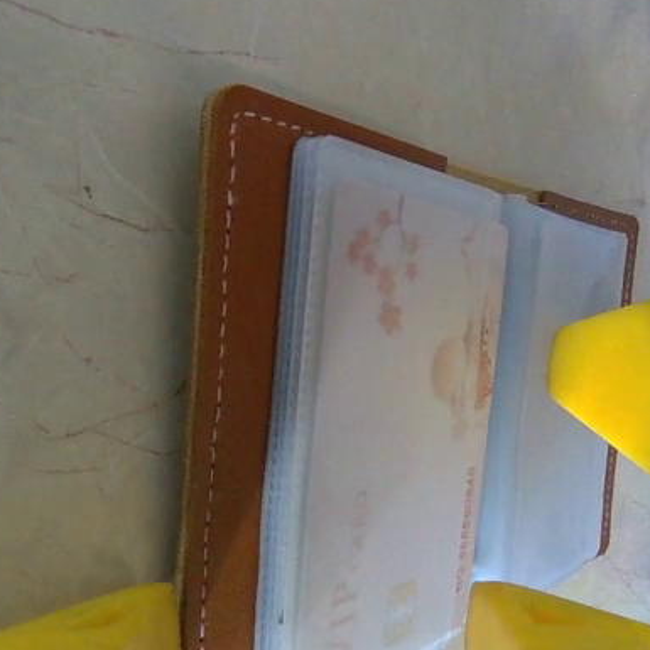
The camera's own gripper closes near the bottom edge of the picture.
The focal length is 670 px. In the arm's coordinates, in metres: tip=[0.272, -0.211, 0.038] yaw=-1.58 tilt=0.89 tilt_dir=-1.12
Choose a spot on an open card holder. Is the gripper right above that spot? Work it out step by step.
Open card holder: at (228, 384)
Going straight down, the gripper lands at: (264, 595)
Gap right in the picture ~ -0.005 m
Gap up in the picture ~ 0.033 m
Picture right, in the arm's axes = (cos(yaw), sin(yaw)) = (cos(-1.58), sin(-1.58)) = (-0.009, -1.000)
Picture up, in the arm's axes = (-sin(yaw), cos(yaw)) = (1.000, -0.009)
Move = gap right * picture right + gap up * picture up = -0.005 * (-0.009, -1.000) + 0.033 * (1.000, -0.009) = (0.033, 0.005) m
Target = tip + move = (0.272, -0.211) + (0.033, 0.005) = (0.305, -0.206) m
Length of the move = sqrt(0.033**2 + 0.005**2) = 0.033 m
Lined up (within 0.02 m)? 0.033 >= 0.02, so no
